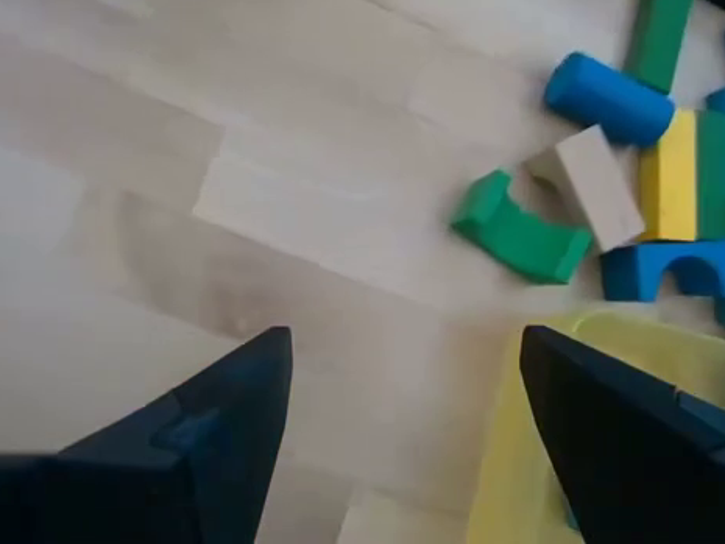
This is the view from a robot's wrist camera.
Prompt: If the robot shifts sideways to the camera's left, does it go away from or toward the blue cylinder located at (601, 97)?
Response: Away from

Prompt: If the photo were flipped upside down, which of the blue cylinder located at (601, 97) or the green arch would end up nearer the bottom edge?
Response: The blue cylinder

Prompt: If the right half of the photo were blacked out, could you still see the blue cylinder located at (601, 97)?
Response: No

